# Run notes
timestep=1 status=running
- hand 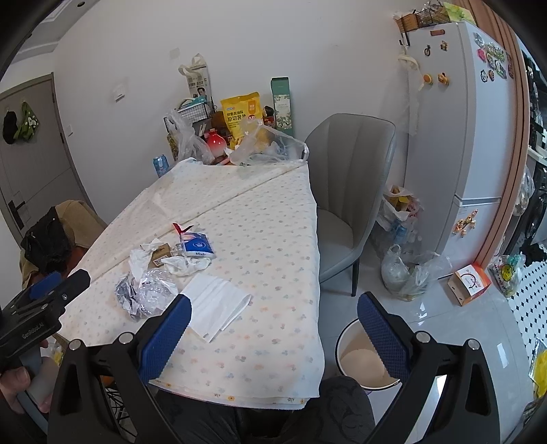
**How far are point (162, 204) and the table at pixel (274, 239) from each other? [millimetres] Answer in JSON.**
{"estimate_mm": 435}

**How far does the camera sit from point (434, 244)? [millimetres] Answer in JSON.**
{"estimate_mm": 915}

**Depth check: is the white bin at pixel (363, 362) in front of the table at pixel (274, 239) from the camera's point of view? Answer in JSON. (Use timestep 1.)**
{"estimate": false}

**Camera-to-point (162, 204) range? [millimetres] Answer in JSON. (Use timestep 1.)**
{"estimate_mm": 620}

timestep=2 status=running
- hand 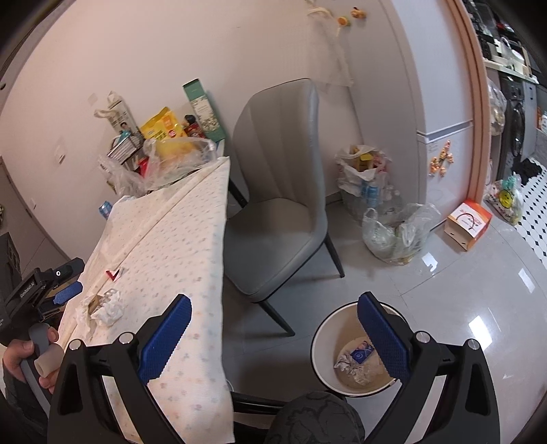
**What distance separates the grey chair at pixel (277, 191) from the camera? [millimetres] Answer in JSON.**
{"estimate_mm": 897}

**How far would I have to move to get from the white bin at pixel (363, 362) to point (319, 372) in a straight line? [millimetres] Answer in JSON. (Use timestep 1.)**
{"estimate_mm": 556}

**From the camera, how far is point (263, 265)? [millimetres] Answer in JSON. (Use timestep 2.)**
{"estimate_mm": 667}

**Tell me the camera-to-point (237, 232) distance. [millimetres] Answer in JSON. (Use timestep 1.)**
{"estimate_mm": 444}

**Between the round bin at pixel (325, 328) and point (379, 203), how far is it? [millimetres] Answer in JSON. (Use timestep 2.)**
{"estimate_mm": 705}

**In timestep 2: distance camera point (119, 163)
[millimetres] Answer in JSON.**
{"estimate_mm": 697}

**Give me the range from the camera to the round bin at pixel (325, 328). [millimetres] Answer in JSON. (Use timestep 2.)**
{"estimate_mm": 483}

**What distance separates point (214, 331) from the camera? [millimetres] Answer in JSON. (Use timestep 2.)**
{"estimate_mm": 236}

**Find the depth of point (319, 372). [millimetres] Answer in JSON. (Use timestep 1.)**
{"estimate_mm": 221}

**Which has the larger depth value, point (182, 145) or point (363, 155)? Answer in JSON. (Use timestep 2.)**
{"estimate": "point (363, 155)"}

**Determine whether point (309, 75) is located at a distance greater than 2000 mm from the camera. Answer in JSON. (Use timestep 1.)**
{"estimate": false}

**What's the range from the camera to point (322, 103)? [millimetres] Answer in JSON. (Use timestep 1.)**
{"estimate_mm": 966}

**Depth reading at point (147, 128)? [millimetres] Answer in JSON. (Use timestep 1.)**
{"estimate_mm": 1069}

